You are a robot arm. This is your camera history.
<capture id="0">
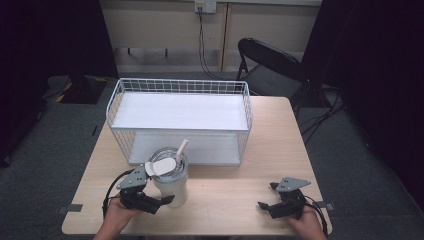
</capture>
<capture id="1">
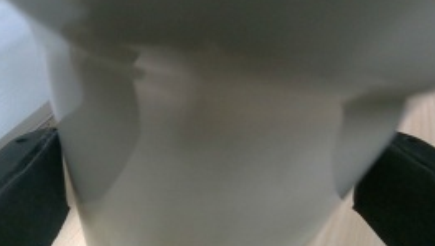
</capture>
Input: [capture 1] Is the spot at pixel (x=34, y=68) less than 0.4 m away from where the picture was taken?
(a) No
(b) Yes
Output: b
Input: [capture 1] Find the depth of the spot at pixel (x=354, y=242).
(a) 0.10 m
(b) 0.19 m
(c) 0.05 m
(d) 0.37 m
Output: b
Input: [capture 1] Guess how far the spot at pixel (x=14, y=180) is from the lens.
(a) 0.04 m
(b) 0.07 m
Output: b
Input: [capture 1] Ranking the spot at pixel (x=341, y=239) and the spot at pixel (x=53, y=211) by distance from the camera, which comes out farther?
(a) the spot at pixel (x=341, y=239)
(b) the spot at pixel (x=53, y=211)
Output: a
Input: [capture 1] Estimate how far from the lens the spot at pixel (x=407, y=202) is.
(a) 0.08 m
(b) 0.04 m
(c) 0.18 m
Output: a
